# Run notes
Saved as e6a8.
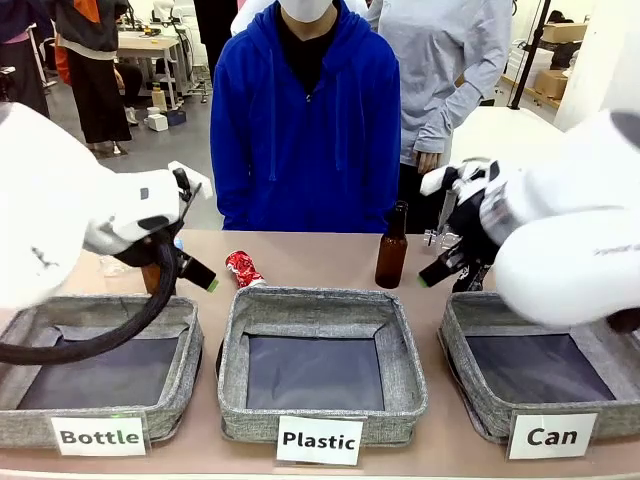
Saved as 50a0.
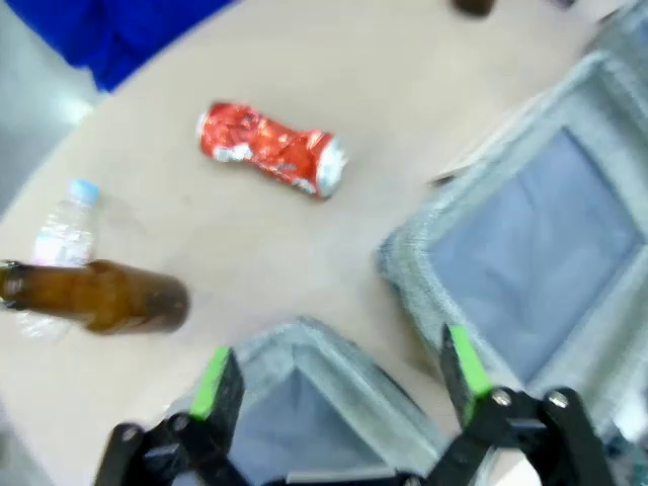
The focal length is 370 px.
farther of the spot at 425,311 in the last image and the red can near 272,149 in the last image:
red can near 272,149 in the last image
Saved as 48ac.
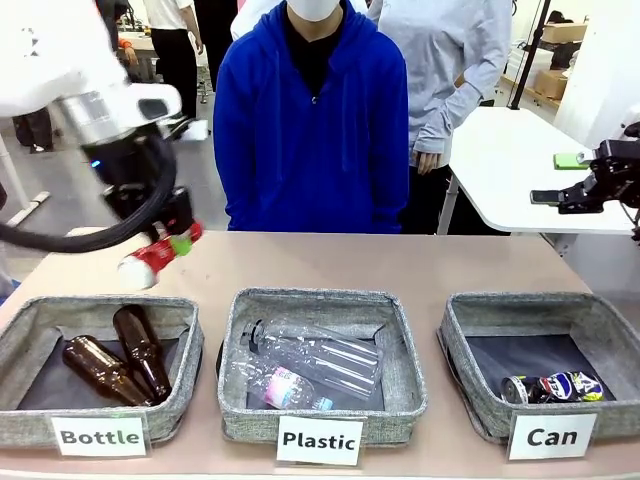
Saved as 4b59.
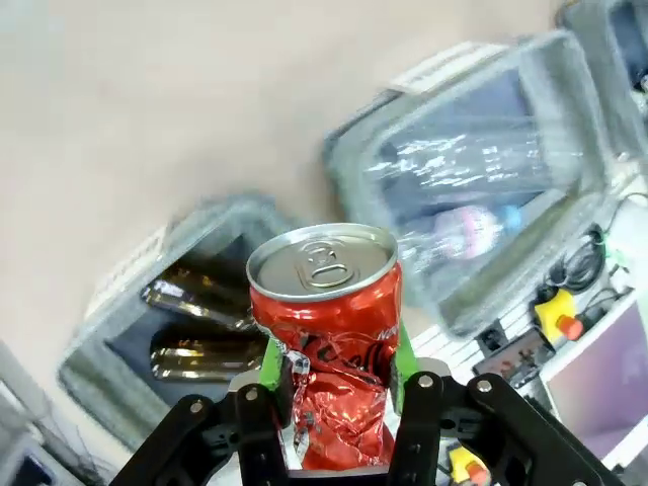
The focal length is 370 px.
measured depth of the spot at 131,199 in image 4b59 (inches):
13.0
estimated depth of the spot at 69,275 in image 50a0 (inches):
6.8
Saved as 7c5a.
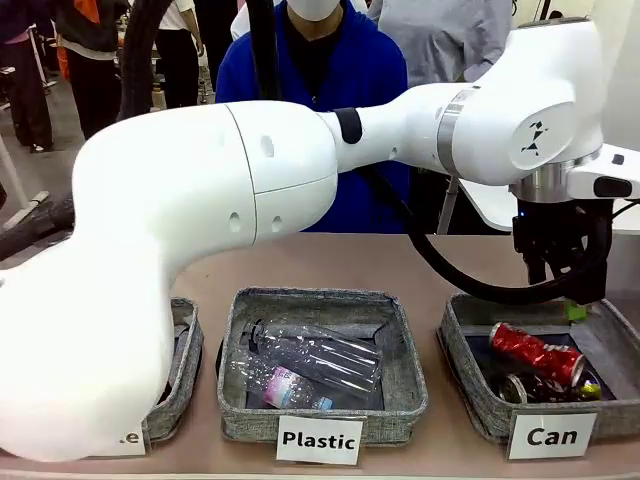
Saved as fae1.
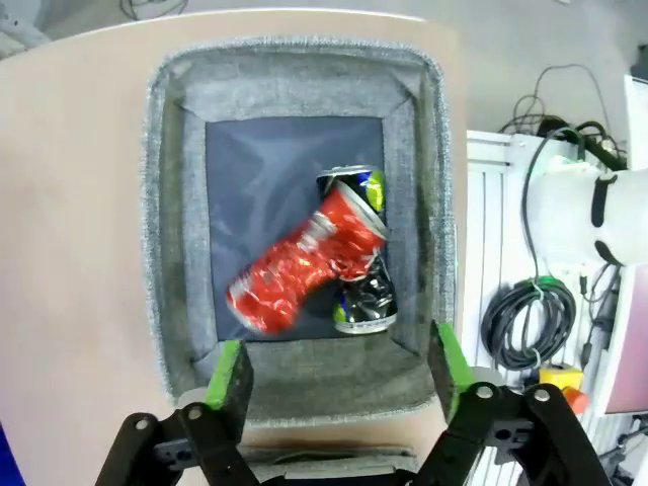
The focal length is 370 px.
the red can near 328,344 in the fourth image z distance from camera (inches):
4.7
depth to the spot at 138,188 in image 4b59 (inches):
12.9
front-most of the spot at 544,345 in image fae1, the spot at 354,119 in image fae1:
spot at 354,119 in image fae1
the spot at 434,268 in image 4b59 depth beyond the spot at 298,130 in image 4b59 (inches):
2.1
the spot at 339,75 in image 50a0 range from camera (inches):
13.6
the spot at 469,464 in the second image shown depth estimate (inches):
2.6
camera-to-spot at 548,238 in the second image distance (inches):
11.8
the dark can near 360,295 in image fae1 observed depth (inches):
11.0
